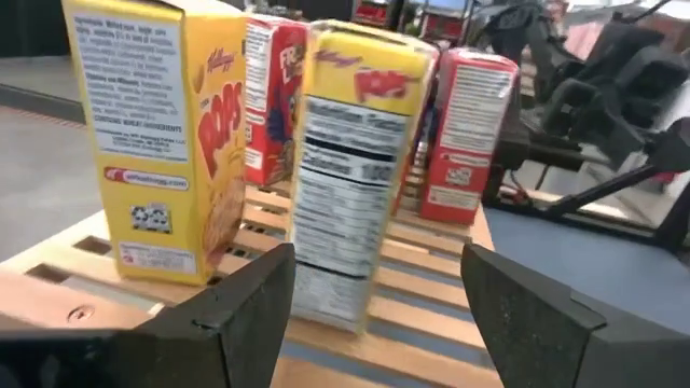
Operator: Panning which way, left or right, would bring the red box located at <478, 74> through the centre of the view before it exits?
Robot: right
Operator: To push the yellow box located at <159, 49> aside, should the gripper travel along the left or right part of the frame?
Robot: left
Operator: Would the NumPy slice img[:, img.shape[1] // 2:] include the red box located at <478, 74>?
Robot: yes
